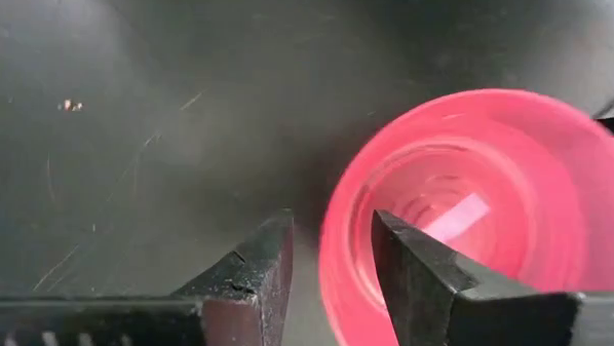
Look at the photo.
How far does the spot at 375,78 lie from the point of view of this shot?
Answer:
About 157 mm.
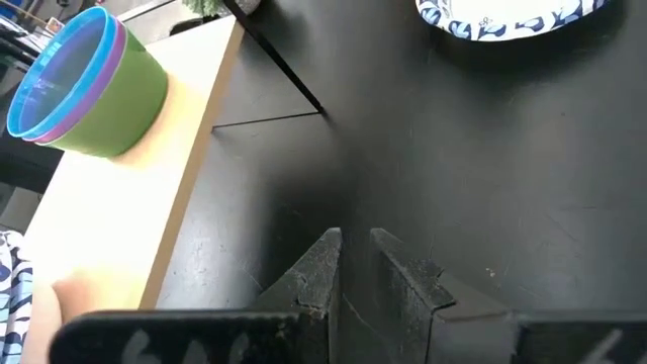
How far does the spot at 255,211 lie from the point of view of this shot?
Answer:
About 385 mm.
